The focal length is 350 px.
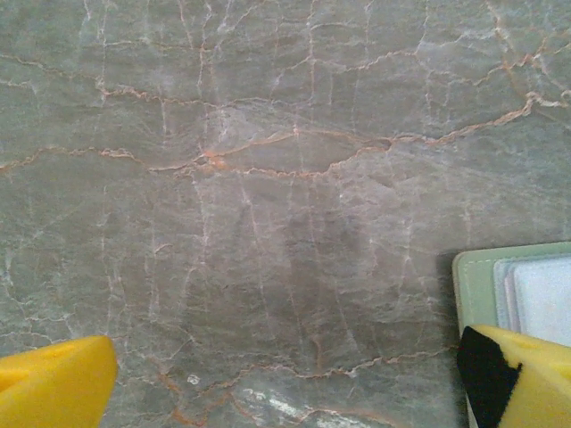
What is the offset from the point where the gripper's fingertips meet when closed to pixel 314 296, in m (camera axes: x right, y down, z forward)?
(0.012, -0.004, 0.040)

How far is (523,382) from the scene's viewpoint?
0.227 feet

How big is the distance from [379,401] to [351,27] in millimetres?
145

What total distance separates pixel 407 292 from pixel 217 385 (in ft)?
0.266

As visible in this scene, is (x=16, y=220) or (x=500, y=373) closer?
(x=500, y=373)

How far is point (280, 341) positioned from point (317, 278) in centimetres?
2.8

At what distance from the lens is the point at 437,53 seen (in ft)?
0.445

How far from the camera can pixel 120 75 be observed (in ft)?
0.491

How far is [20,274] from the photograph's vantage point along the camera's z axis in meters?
0.148

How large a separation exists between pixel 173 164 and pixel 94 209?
39 millimetres

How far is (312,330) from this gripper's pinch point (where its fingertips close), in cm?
4.2

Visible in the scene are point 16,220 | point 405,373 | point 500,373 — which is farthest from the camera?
point 16,220

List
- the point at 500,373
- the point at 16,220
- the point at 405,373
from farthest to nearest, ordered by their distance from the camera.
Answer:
the point at 16,220 → the point at 405,373 → the point at 500,373

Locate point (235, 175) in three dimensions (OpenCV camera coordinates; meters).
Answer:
(-0.018, -0.016, 0.141)

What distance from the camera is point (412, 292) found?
0.427 ft

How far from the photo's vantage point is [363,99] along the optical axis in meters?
0.137

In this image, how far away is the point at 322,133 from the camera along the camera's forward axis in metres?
0.138

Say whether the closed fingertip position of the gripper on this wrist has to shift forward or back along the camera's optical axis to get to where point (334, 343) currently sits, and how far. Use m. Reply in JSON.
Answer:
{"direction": "forward", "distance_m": 0.038}

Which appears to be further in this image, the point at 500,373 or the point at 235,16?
the point at 235,16

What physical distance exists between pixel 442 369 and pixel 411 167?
76 millimetres

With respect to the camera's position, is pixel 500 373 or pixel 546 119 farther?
pixel 546 119

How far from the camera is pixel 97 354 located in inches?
3.43

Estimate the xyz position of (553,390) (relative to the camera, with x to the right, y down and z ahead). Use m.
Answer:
(0.048, 0.031, 0.062)

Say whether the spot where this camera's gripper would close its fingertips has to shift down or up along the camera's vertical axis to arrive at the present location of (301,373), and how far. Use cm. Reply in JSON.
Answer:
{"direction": "down", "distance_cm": 2.5}

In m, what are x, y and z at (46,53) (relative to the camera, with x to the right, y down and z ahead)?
(-0.104, -0.071, 0.154)

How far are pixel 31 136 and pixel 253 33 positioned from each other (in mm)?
106

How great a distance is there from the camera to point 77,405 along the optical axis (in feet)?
0.259
